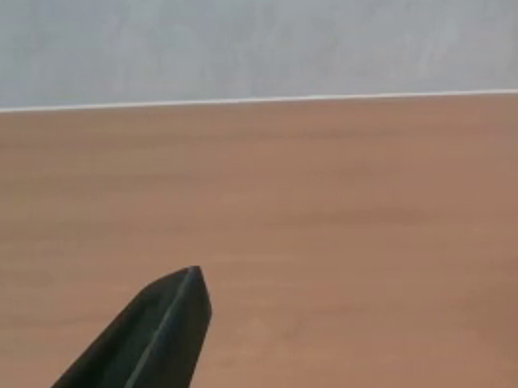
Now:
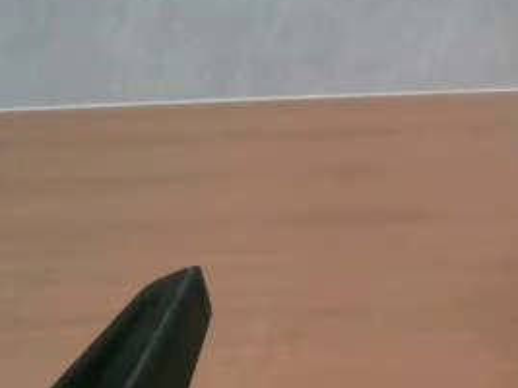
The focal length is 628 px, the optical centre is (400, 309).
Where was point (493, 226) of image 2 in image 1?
[493, 226]
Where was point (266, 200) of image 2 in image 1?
[266, 201]
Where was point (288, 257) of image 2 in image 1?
[288, 257]
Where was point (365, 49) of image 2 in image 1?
[365, 50]
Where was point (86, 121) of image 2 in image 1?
[86, 121]
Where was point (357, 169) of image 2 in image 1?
[357, 170]
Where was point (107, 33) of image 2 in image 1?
[108, 34]
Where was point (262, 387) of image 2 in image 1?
[262, 386]
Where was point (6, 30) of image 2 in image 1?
[7, 30]
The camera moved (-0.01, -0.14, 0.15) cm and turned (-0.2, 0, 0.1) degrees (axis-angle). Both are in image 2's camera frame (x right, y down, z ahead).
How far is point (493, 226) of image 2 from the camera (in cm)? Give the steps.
Same point in image 1: (493, 226)
Lens distortion: small
Corrected for the turn = (493, 226) rotated by (0.2, 0, -0.1) degrees = (493, 224)
Shift in y = 224 − 226 = -2 px, too small to triangulate
Estimated depth ≈ 58.4 cm
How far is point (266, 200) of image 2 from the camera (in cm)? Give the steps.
Same point in image 1: (266, 201)
Lens distortion: small
Corrected for the turn = (266, 201) rotated by (0.2, 0, -0.1) degrees = (266, 199)
Shift in y = 199 − 200 = -1 px, too small to triangulate
Estimated depth ≈ 63.3 cm
